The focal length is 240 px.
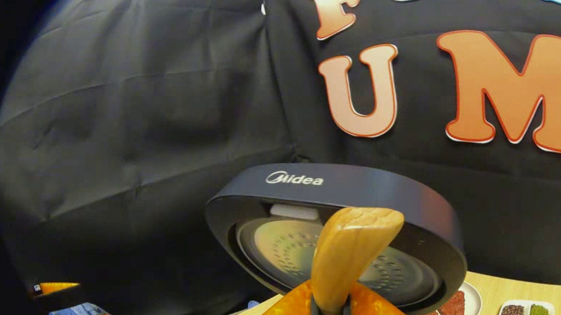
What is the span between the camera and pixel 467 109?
37.4cm

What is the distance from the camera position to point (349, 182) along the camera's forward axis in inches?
4.47

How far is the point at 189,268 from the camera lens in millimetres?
795

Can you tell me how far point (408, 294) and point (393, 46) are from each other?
0.619 m

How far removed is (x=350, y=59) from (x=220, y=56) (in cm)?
51.4

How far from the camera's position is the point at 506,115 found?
0.985 feet

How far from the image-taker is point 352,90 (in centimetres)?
65.3

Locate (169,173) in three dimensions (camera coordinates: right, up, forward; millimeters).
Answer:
(-386, -52, 729)

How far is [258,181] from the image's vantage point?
0.451ft

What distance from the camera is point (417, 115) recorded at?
1.606 feet

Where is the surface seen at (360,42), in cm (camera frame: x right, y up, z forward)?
(21.5, 39.6, 58.2)

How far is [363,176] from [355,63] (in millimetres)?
631

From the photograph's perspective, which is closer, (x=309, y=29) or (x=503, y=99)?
(x=503, y=99)

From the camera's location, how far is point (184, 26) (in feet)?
2.444

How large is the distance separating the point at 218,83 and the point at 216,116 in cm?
14.9

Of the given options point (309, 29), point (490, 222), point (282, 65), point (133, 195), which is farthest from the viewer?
point (282, 65)

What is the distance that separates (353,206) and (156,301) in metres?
0.994

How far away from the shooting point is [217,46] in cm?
82.8

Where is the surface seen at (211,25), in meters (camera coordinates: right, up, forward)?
(-0.330, 0.641, 0.813)

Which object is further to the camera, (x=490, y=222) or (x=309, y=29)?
(x=309, y=29)

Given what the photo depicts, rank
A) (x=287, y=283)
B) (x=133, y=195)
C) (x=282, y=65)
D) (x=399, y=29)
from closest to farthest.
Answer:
1. (x=287, y=283)
2. (x=399, y=29)
3. (x=133, y=195)
4. (x=282, y=65)

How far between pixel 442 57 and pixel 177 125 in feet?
2.692

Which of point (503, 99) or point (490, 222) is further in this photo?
point (490, 222)
